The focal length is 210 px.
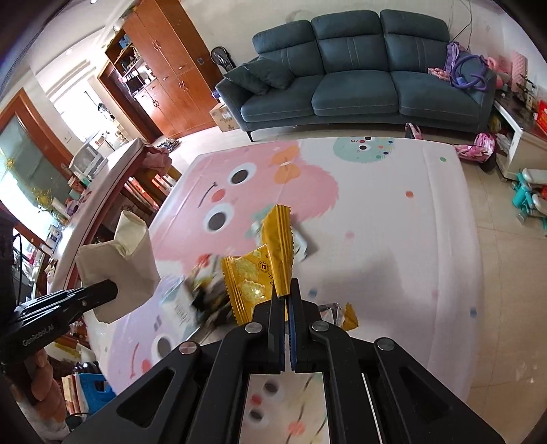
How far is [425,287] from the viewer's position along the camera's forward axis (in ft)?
0.644

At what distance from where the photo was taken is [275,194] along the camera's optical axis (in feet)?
1.156

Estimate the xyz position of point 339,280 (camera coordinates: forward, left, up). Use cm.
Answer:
(24.1, -6.9, -5.8)

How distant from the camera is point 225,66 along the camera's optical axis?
189.6 centimetres

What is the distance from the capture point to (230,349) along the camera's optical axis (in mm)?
65

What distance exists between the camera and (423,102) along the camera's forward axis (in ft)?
3.009

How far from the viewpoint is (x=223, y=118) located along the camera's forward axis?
2.042 metres

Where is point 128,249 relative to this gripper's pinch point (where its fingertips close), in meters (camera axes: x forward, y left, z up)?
(0.014, 0.132, 0.022)

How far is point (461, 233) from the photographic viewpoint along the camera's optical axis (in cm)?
20.6

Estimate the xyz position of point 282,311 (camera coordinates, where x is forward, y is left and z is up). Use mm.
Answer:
(95, 0, -38)

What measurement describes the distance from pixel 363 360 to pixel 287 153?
39.9cm

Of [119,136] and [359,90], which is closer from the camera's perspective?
[359,90]

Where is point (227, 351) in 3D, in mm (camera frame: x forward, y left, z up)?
(63, 19, -42)

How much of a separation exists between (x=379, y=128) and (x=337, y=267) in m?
1.449

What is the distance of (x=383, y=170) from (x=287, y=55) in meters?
1.925

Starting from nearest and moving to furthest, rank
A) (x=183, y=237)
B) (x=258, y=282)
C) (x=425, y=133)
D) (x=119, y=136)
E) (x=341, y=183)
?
1. (x=258, y=282)
2. (x=341, y=183)
3. (x=183, y=237)
4. (x=425, y=133)
5. (x=119, y=136)

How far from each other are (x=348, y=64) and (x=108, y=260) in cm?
209.3

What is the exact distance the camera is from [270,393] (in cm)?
19.0

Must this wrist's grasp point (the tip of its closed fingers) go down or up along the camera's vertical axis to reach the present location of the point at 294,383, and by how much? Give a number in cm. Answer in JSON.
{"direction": "down", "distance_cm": 13.4}

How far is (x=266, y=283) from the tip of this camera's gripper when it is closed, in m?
0.014

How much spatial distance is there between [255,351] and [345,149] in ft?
1.219

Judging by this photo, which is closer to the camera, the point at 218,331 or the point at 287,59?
the point at 218,331

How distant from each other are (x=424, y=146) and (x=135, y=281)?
1.535 feet

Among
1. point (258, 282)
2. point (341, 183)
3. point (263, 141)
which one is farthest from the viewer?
point (263, 141)

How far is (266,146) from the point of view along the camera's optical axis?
1.459 ft

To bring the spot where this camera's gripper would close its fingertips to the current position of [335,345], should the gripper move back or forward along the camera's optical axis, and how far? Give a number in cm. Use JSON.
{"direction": "back", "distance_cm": 6.2}

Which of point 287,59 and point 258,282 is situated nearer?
point 258,282
